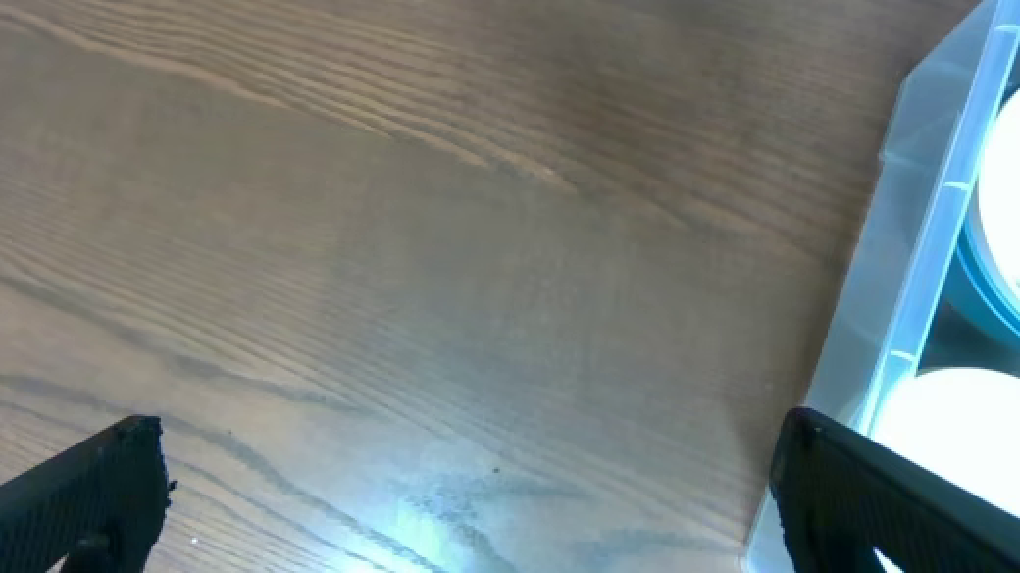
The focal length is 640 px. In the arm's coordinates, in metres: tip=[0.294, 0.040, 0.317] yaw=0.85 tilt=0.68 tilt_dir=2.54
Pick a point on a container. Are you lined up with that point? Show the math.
Container: pixel (1015, 14)
Where the gripper would land if lowered straight down: (500, 382)
Error right in the image ~ 0.224 m
Error up in the image ~ 0.159 m
Image right, in the arm's axes = (cos(yaw), sin(yaw)) = (cos(0.85), sin(0.85)) = (0.660, 0.751)
Image up, in the arm's axes = (-sin(yaw), cos(yaw)) = (-0.751, 0.660)
Move = error right * image right + error up * image up = 0.224 * (0.660, 0.751) + 0.159 * (-0.751, 0.660) = (0.028, 0.273) m
New position = tip + move = (0.294, 0.040) + (0.028, 0.273) = (0.322, 0.313) m
Distance to move = sqrt(0.028**2 + 0.273**2) = 0.274 m
Lined up (within 0.02 m)? 0.274 >= 0.02, so no
